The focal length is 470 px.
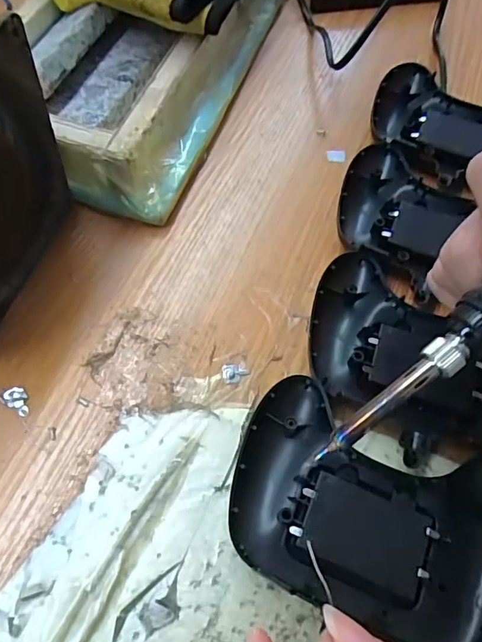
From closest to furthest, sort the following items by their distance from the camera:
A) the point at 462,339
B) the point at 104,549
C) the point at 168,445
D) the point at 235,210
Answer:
1. the point at 462,339
2. the point at 104,549
3. the point at 168,445
4. the point at 235,210

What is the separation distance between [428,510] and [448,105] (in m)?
0.28

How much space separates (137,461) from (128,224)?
14.9 cm

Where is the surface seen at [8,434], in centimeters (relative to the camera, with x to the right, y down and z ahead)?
(-11.8, 5.8, 22.6)

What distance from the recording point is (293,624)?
19.6cm

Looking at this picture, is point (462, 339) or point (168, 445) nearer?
point (462, 339)

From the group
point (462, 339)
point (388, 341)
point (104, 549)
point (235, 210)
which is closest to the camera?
point (462, 339)

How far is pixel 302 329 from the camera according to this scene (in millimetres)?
268

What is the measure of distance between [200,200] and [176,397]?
136 mm

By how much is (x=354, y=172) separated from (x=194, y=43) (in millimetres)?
139

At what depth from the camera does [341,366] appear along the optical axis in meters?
0.26

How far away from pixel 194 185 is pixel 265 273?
0.08 metres

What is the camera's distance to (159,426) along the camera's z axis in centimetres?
23.2

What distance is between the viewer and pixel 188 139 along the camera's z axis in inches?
12.57

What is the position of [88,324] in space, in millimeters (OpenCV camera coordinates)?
(-87, 3, 260)

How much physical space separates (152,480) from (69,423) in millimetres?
52

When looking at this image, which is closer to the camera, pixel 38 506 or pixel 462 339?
pixel 462 339

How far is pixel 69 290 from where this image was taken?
10.69 inches

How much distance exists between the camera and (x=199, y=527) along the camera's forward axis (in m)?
0.21

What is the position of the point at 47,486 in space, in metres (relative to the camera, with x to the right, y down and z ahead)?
(-0.094, 0.080, 0.216)

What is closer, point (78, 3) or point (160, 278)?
point (160, 278)

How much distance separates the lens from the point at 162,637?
0.622 ft

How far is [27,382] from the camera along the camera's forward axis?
0.783 ft
